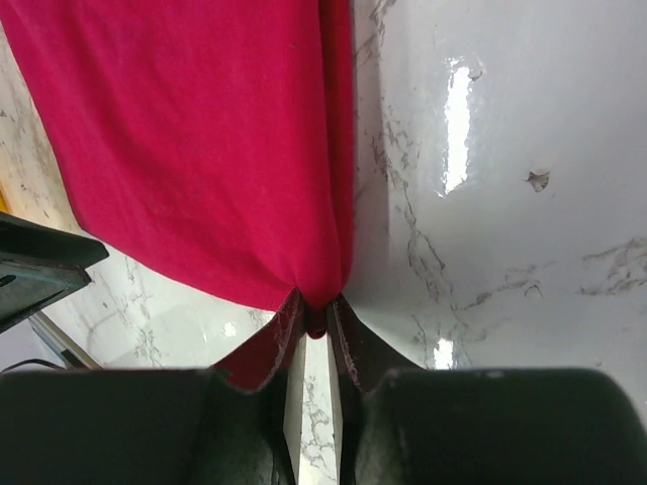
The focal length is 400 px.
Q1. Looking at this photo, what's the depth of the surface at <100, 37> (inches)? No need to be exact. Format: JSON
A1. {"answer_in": 7}

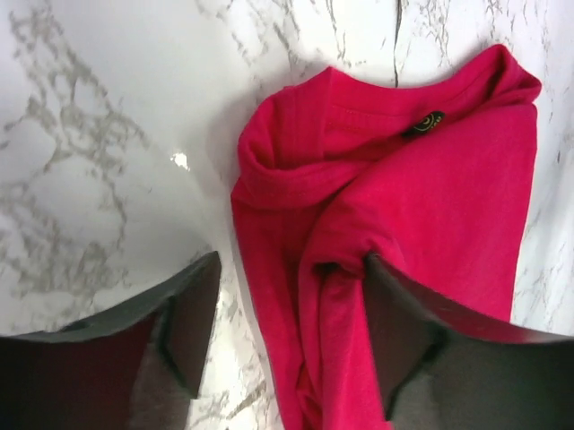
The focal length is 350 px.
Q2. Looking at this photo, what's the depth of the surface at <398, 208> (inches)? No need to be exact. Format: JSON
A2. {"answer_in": 7}

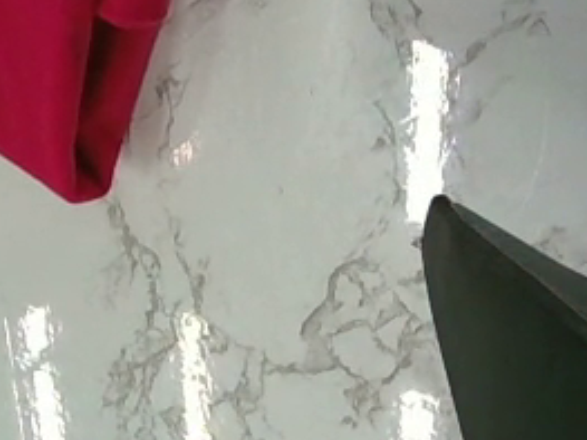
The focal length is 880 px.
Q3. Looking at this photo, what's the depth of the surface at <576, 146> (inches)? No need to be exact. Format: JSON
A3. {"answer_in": 7}

